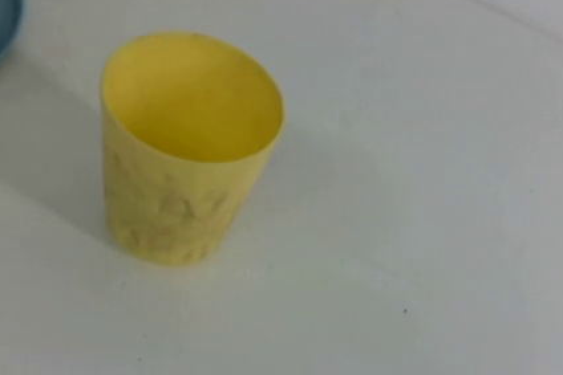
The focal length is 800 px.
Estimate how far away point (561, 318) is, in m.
0.419
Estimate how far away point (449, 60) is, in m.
0.526
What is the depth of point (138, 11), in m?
0.481
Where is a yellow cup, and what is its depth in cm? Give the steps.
Pixel: (193, 109)
Edges: (190, 33), (197, 260)
Apparent size = √((197 - 190)² + (260 - 33)²) = 227 px
Actual size ≈ 10.2 cm
Depth = focal length · actual size / apparent size = 800 · 10.2 / 227 = 35.9 cm
